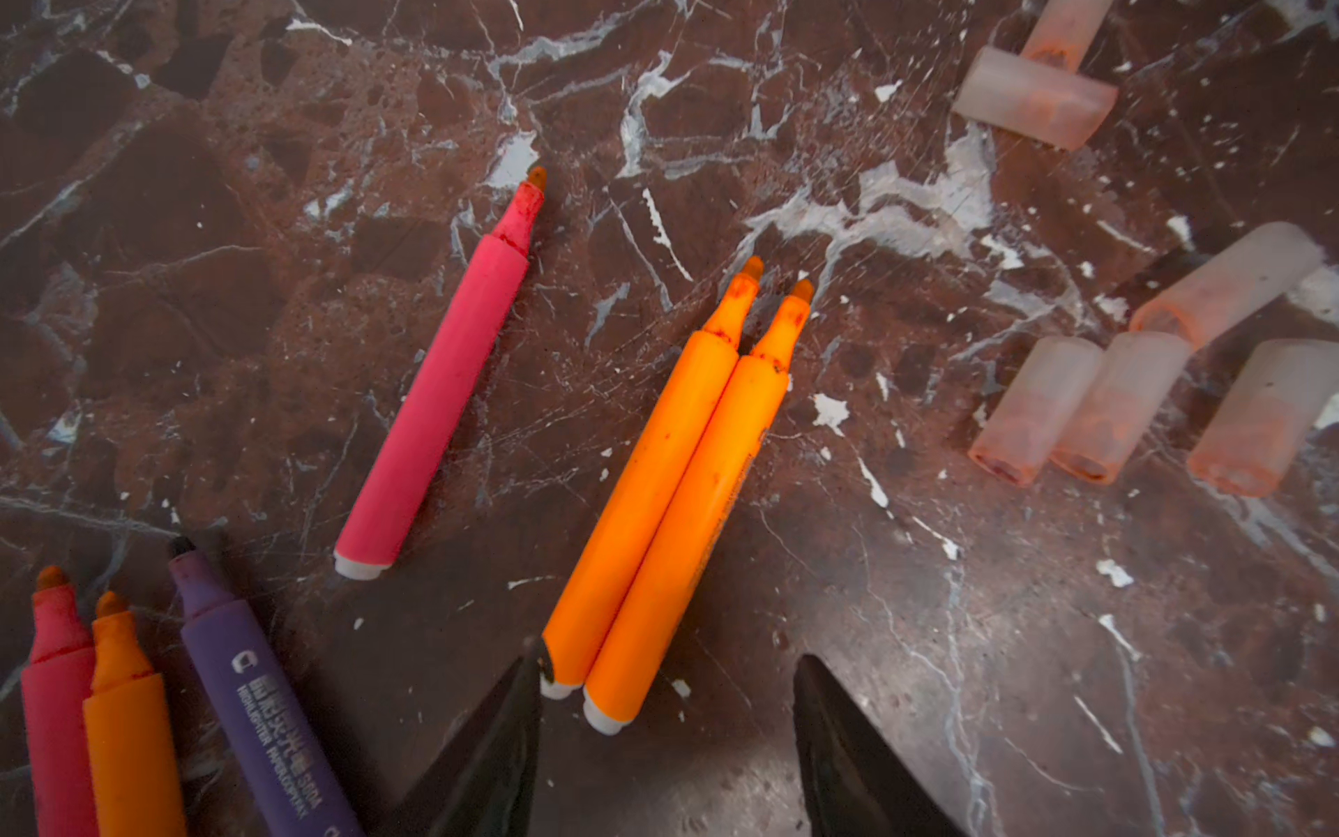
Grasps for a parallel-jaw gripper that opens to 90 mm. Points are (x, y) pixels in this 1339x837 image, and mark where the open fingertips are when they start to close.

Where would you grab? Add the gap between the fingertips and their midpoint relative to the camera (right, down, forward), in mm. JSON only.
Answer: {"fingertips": [[417, 347], [514, 395]], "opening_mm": 35, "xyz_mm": [-62, -13, 143]}

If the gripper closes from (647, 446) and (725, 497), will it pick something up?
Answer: No

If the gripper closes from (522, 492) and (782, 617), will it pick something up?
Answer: Yes

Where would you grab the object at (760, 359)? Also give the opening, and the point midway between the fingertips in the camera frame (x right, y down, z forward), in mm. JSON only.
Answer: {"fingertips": [[597, 445], [762, 538]], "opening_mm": 52, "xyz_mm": [3, 19, 133]}

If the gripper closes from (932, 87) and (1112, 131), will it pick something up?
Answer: Yes

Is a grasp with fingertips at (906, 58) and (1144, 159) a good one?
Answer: Yes

